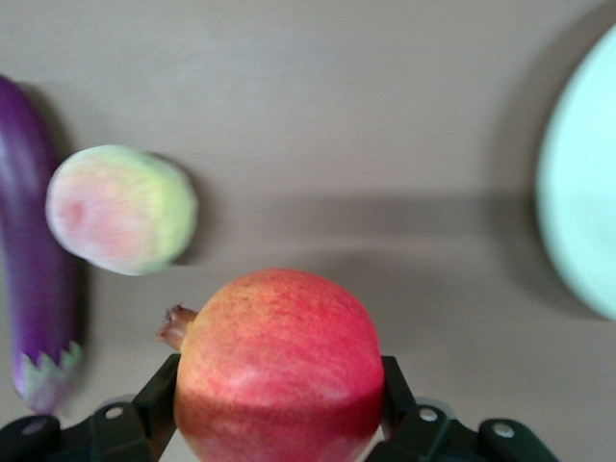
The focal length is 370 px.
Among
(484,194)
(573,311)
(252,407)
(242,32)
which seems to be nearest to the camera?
(252,407)

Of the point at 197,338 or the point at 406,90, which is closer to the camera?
the point at 197,338

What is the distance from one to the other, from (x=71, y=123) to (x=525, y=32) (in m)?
0.298

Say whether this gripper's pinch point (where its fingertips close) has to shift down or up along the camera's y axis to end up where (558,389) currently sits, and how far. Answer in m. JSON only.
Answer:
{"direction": "down", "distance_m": 0.064}

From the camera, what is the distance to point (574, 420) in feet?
0.978

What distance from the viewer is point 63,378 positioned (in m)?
0.264

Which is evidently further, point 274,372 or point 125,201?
point 125,201

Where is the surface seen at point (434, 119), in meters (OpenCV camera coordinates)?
(0.082, -0.074, 0.244)

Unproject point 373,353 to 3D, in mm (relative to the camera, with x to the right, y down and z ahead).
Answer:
(22, 42, 130)

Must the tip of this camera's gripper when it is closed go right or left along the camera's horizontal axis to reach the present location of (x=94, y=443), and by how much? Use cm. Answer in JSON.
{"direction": "left", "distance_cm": 4.6}

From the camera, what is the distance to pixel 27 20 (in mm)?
231

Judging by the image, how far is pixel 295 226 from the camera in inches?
10.31

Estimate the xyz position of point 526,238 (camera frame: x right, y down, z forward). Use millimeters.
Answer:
(153, 4, 262)

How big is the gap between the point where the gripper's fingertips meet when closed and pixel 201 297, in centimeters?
13.1

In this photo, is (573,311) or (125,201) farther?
(573,311)

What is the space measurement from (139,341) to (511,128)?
30.6cm

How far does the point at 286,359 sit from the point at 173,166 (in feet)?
0.601

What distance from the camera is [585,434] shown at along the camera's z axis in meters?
0.301

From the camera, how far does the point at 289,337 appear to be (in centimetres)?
11.6

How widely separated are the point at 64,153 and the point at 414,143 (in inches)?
9.27

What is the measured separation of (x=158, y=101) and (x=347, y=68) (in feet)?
0.410

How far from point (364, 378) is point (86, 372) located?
0.863 ft

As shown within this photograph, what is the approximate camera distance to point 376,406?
0.126 metres

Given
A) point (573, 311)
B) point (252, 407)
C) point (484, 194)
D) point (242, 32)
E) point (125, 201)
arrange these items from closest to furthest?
point (252, 407) < point (125, 201) < point (242, 32) < point (484, 194) < point (573, 311)

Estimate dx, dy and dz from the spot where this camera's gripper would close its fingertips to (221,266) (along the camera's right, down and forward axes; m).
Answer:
(-0.053, -0.036, 0.105)

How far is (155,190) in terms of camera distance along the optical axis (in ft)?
0.659

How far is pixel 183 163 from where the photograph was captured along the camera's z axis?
0.825 ft
